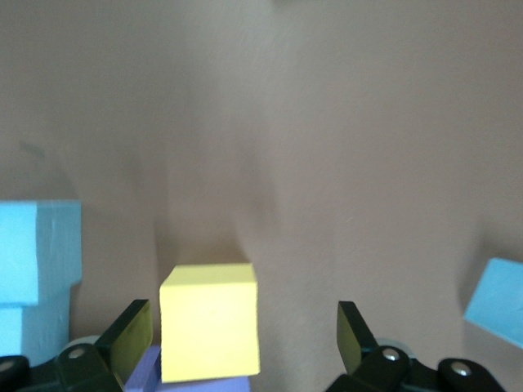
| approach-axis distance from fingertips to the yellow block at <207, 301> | 3.2 cm |
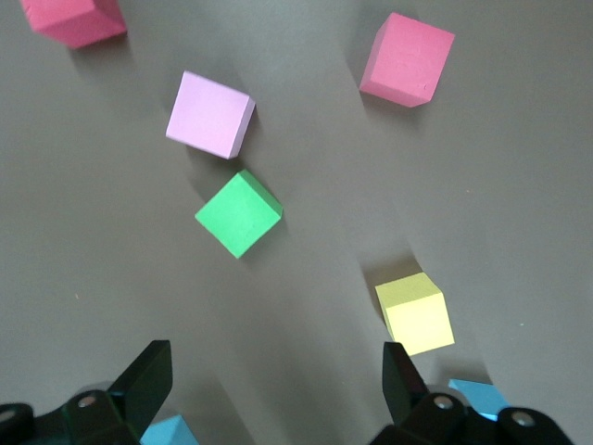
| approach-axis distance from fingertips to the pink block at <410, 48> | 17.2 cm |
